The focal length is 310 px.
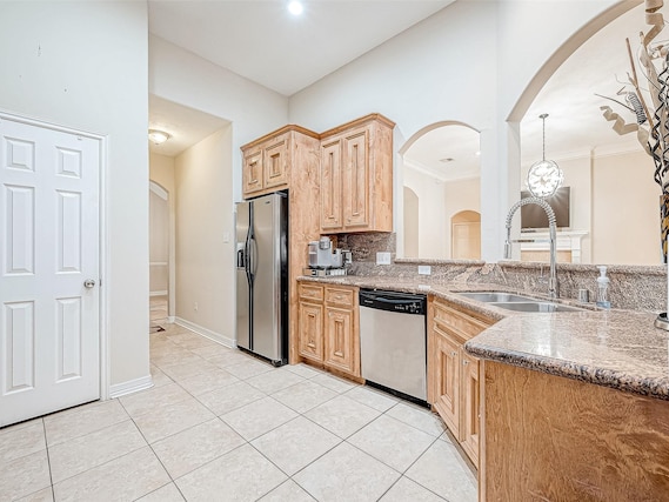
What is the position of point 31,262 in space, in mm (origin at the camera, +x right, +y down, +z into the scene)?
(-2069, 80, 2187)

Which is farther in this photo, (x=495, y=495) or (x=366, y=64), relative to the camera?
(x=366, y=64)

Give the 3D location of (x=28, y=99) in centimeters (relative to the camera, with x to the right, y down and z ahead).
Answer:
(-209, -104, 219)

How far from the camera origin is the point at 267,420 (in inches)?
83.3

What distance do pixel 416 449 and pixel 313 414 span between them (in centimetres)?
74

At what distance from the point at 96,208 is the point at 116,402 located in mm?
1490

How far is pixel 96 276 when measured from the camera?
96.3 inches

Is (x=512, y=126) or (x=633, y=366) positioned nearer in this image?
(x=633, y=366)

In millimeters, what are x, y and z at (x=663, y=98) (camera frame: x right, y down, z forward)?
(1302, -604, 1188)

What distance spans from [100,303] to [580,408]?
9.69ft

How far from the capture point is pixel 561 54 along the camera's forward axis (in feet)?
6.43

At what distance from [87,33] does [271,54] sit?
5.43 feet

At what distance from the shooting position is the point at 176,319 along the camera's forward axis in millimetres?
5012

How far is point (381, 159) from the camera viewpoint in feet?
9.83

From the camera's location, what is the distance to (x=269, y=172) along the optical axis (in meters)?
3.37

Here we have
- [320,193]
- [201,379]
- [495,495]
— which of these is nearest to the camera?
[495,495]

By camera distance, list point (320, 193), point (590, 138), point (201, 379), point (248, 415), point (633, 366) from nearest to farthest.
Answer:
point (633, 366) → point (248, 415) → point (201, 379) → point (320, 193) → point (590, 138)

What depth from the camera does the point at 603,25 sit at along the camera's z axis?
1.75 m

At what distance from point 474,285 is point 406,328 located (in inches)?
26.2

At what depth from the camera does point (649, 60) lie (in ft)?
3.87

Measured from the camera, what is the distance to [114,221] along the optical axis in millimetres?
2531

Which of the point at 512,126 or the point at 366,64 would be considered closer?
the point at 512,126

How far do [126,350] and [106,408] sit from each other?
428mm
